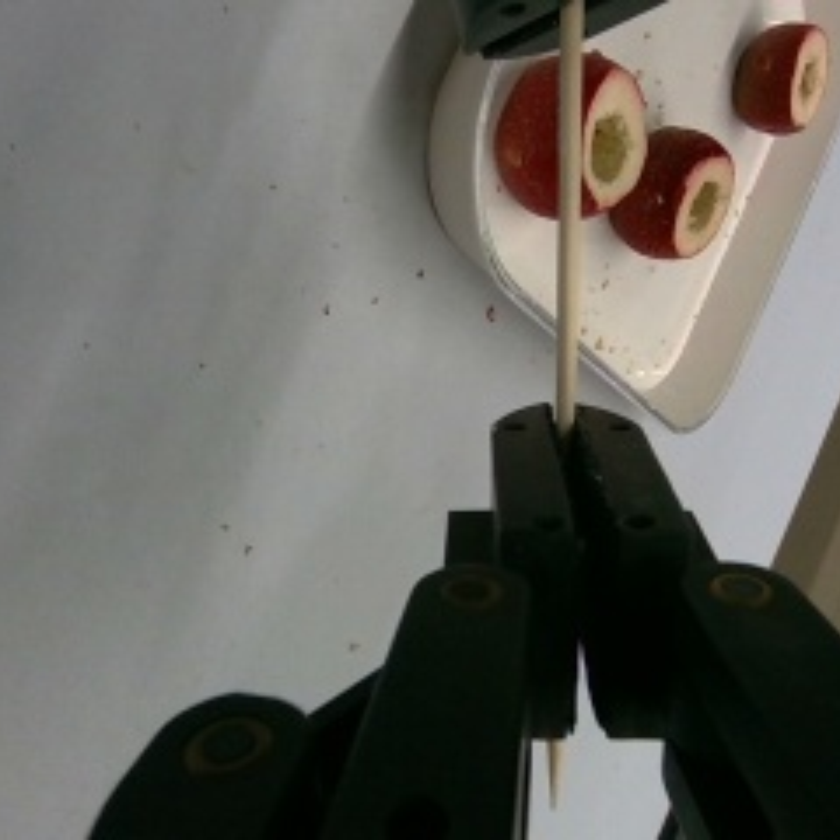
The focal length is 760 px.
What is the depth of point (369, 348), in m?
0.145
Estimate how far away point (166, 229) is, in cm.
10.8
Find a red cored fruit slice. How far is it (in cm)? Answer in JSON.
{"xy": [670, 218], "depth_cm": 17.5}
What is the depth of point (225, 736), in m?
0.054
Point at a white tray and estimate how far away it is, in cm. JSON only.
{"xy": [670, 313], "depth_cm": 23.1}
